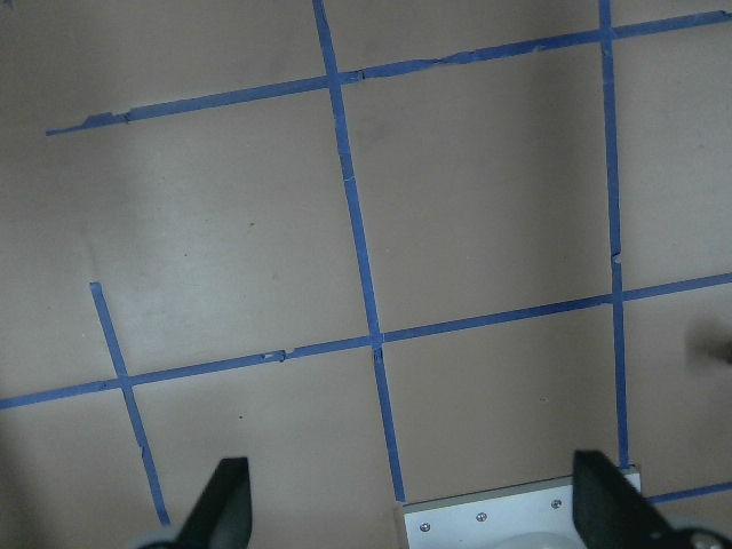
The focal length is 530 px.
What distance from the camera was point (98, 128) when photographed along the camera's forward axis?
456 mm

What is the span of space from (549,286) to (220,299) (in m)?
0.31

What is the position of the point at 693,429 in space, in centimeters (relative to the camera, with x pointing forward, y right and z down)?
(55.8, 34.2, 16.3)

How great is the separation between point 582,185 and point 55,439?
1.853ft

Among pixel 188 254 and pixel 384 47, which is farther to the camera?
pixel 188 254

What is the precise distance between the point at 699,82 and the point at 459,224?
0.805 feet

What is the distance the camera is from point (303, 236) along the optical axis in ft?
1.60

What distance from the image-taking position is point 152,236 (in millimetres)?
481

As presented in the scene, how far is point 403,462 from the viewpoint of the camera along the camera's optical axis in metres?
0.55

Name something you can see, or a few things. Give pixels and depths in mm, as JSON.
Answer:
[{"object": "arm base plates", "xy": [515, 520], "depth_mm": 566}]

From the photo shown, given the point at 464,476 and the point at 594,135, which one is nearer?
the point at 594,135

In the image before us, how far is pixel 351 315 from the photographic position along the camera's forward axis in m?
0.51

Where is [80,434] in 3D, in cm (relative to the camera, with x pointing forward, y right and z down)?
(52.6, -28.5, 15.8)

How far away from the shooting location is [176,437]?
0.53m

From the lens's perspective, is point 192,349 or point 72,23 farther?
point 192,349

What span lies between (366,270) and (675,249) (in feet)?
0.97

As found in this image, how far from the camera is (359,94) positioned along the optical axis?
0.46 meters

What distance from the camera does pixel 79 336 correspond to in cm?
50.1
